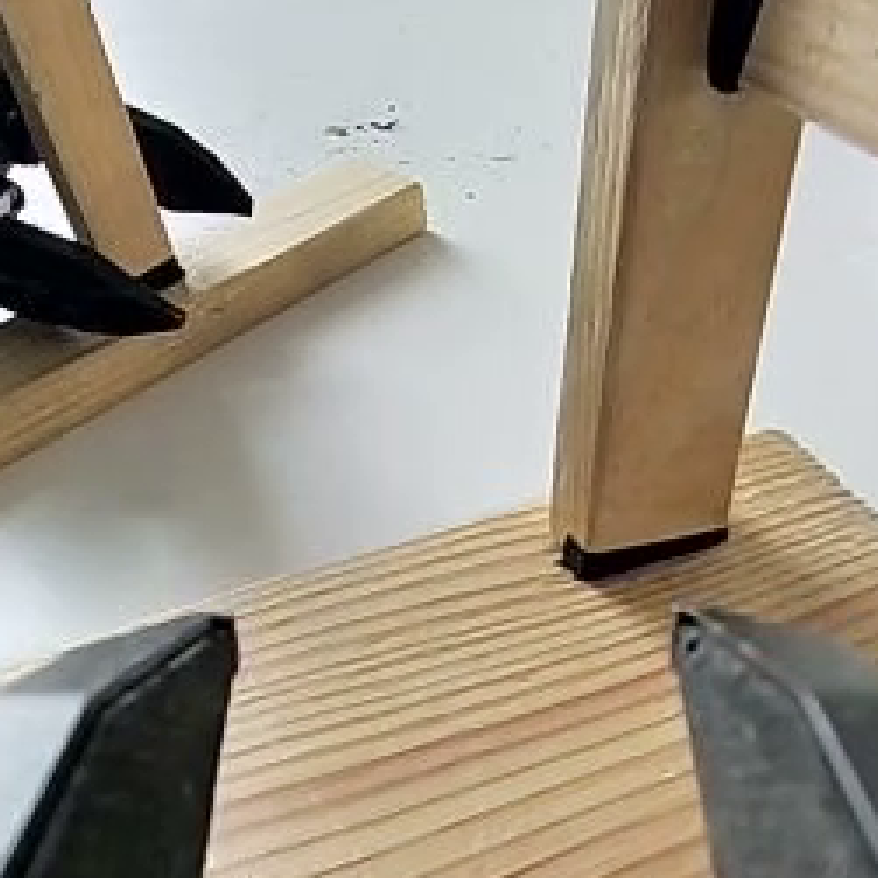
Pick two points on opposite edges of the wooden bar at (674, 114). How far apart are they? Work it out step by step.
Real size ≈ 3.5 cm
Endpoints: (587, 100), (795, 134)
Size in pixels = √((795 − 587)² + (134 − 100)²) = 211 px
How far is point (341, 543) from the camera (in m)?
0.25
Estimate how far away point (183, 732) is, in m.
0.09
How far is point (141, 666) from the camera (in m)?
0.08
